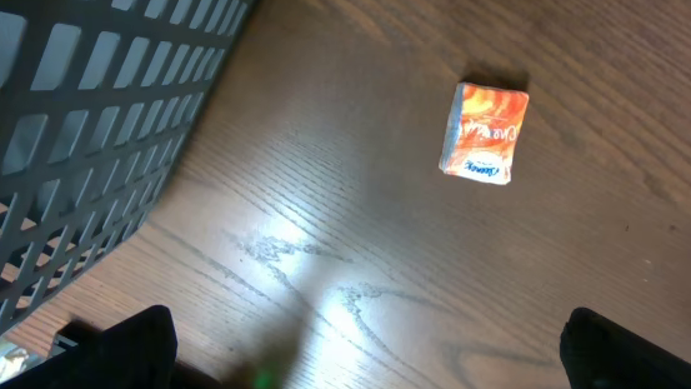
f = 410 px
Query: Before the grasp: does the red chocolate snack-bar wrapper seen at (489, 109) fit within a 3.6 inches grip aperture? Yes or no?
Result: Yes.
